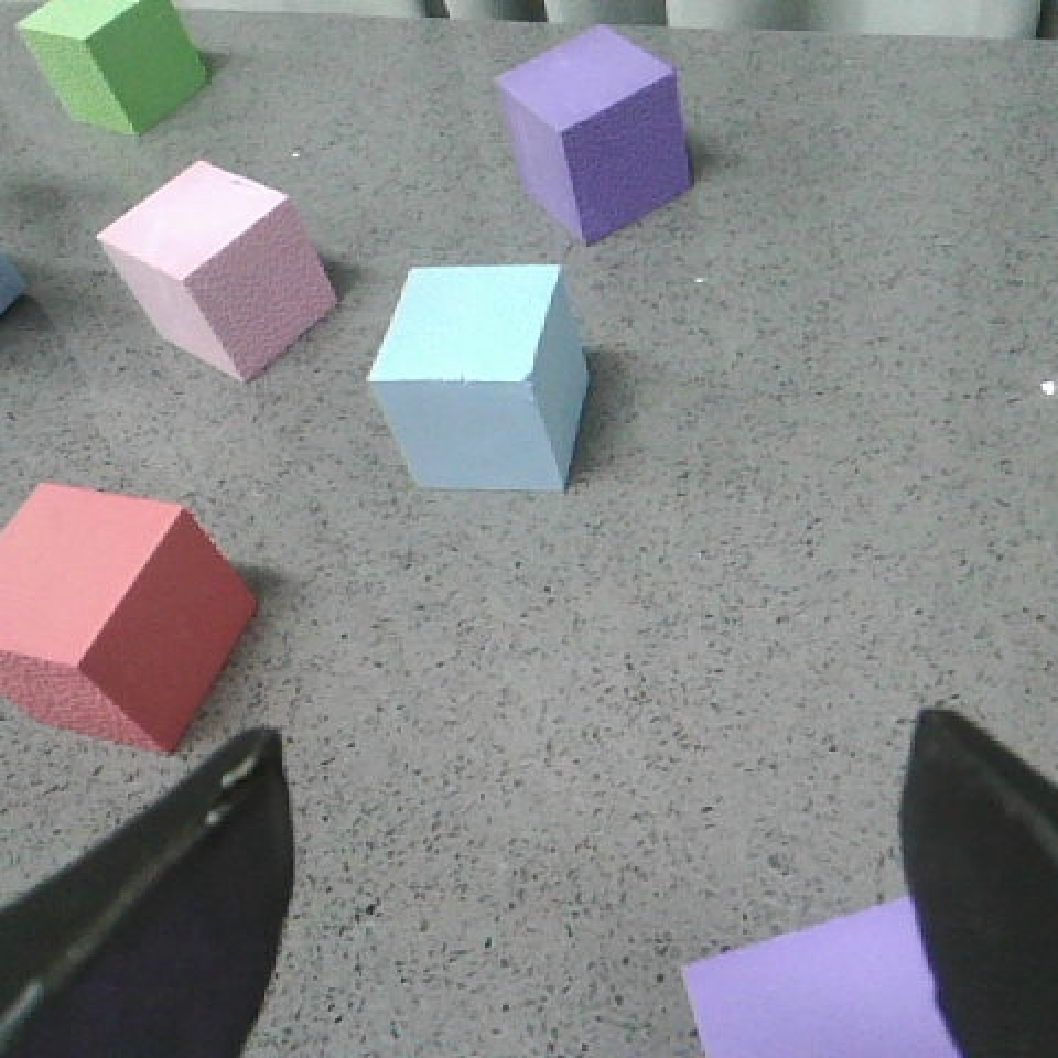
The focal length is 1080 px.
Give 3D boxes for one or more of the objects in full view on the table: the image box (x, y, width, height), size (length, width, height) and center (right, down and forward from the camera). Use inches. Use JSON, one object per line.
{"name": "light blue cube", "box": [370, 264, 219, 228], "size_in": [2.4, 2.3, 2.4], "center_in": [-0.5, -2.1, 16.0]}

